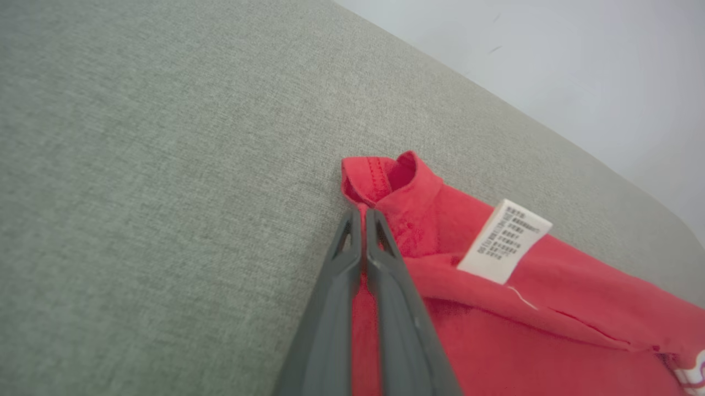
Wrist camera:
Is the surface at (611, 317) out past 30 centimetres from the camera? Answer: nope
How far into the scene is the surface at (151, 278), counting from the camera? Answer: 9.3 centimetres
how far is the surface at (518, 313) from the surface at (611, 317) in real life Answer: 8.2 centimetres
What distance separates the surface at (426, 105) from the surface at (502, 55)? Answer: 35.6 centimetres
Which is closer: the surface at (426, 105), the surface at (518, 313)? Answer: the surface at (518, 313)
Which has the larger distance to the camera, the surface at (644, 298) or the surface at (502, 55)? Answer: the surface at (502, 55)
